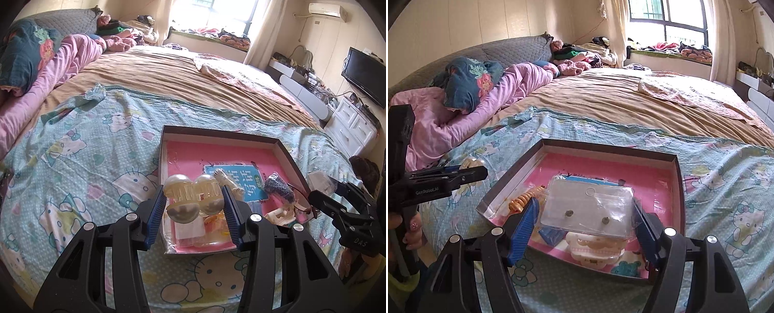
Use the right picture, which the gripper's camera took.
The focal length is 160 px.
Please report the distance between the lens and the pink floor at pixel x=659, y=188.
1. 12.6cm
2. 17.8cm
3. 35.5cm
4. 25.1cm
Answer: 4.
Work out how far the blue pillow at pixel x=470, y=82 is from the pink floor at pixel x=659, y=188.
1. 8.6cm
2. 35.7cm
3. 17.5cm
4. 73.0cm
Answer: 4.
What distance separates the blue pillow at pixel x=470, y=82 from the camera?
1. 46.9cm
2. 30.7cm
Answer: 1.
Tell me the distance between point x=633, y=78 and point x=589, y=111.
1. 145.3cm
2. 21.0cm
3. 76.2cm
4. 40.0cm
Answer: 3.
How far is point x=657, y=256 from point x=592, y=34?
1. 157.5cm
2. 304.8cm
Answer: 2.
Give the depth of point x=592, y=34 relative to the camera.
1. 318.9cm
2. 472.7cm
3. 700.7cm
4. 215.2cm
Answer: 4.
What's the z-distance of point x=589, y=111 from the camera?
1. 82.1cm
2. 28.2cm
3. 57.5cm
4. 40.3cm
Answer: 3.
